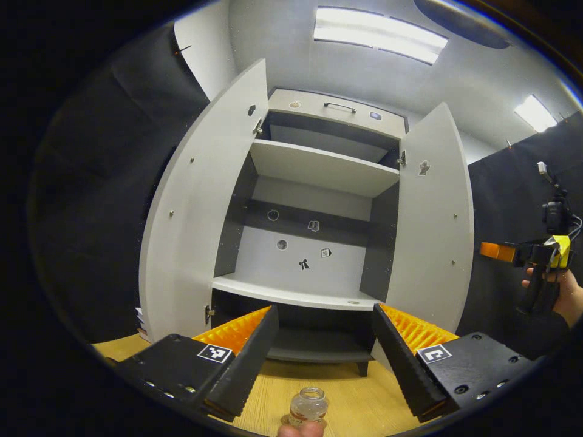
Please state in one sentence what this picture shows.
The picture shows a wide-angle view of an open cabinet with white doors, seen from between the black and orange fingers of a gripper.

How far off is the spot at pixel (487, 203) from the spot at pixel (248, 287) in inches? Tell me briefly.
Around 37.7 inches.

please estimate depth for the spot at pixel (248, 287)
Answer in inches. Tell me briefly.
The camera is 19.5 inches from the spot at pixel (248, 287).

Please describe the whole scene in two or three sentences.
A cabinet with white doors and a grey interior stands open in a room with dark coverings on both sides and lights on the ceiling. In the foreground, the two jaws of a gripper frame the view, and a hand is near a small glass jar above a light wood-coloured surface. At the right, another hand holds a black and orange device.

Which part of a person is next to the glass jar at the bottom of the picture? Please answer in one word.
Hand

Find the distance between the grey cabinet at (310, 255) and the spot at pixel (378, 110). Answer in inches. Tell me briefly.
Around 26.5 inches.

